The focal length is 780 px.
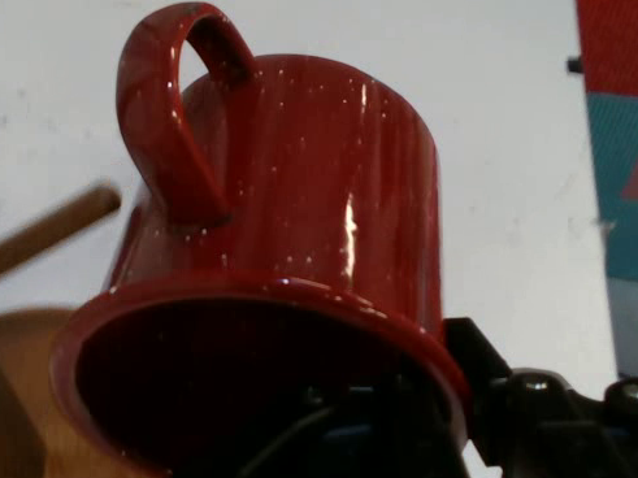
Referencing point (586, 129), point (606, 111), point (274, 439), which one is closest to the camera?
point (274, 439)

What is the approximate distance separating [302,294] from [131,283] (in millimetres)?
31

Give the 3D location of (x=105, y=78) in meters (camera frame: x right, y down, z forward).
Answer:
(-0.129, -0.097, 0.472)

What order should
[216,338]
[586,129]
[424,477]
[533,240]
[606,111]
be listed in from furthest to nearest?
[606,111] > [586,129] > [533,240] > [216,338] > [424,477]

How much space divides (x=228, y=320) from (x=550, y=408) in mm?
97

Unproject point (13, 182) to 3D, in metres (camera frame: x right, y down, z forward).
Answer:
(-0.165, -0.031, 0.423)

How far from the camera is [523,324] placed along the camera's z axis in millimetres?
377

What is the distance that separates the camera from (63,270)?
0.391 meters

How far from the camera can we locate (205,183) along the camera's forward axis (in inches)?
5.41

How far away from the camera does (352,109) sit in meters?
0.174

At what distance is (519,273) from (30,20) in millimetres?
343

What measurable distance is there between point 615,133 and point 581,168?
1.486 feet

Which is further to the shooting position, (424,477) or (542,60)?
(542,60)

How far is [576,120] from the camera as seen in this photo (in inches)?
18.00

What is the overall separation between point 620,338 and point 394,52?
2.268 ft

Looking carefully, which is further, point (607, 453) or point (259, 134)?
point (259, 134)

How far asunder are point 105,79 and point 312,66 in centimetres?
32.3

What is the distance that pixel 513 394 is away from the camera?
13.6 cm

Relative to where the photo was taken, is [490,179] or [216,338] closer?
[216,338]

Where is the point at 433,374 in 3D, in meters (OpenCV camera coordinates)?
(0.021, 0.025, 0.146)

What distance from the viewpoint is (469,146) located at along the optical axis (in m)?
0.444

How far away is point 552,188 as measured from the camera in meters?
0.426

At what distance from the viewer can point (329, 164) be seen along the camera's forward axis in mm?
158
